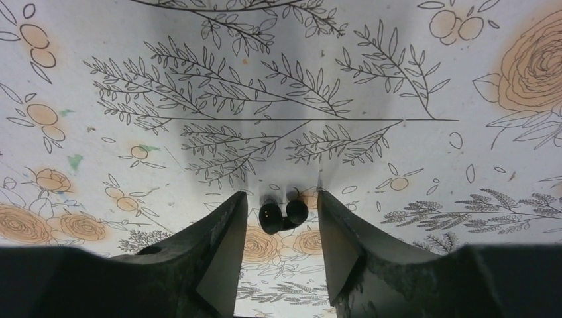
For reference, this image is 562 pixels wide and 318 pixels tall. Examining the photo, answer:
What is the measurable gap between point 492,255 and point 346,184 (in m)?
0.117

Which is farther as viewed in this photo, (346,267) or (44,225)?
(44,225)

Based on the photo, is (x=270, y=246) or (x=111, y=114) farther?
(x=270, y=246)

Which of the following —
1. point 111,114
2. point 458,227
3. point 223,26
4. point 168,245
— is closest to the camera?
point 168,245

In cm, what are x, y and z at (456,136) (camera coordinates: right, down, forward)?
(7.8, -1.2, 12.9)

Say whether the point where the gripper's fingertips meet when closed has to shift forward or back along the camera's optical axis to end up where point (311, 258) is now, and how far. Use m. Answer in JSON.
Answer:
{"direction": "forward", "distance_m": 0.043}

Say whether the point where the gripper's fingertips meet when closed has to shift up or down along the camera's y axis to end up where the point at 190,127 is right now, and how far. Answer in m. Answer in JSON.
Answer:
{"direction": "up", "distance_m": 0.034}

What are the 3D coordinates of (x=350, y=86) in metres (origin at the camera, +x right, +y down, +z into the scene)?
(0.027, -0.031, 0.116)

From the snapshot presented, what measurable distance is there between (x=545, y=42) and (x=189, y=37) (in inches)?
5.12

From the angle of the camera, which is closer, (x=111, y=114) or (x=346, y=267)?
(x=346, y=267)

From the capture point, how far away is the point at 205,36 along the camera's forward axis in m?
0.105

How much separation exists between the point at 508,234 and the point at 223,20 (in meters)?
0.197

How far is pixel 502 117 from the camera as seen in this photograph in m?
0.123

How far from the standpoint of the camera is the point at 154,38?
4.18 inches

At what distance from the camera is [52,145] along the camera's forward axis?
0.455 ft

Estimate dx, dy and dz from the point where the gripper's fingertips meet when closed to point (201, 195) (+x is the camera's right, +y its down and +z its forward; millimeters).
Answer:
(-45, 0, 8)

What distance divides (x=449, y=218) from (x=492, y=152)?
4.8 centimetres

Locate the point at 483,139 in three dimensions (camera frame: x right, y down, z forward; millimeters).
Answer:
(91, -10, 130)

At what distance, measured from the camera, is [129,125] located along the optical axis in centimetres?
13.0

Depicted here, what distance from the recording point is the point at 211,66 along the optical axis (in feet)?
0.369

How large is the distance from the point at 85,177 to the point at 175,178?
49 millimetres

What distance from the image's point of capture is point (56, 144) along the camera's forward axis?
13.8 centimetres

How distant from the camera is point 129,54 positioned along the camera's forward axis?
110 mm

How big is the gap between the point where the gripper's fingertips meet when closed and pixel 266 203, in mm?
15

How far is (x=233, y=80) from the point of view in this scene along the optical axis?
116 millimetres

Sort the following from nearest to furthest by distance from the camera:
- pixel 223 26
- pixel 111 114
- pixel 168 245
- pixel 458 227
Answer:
pixel 168 245 < pixel 223 26 < pixel 111 114 < pixel 458 227
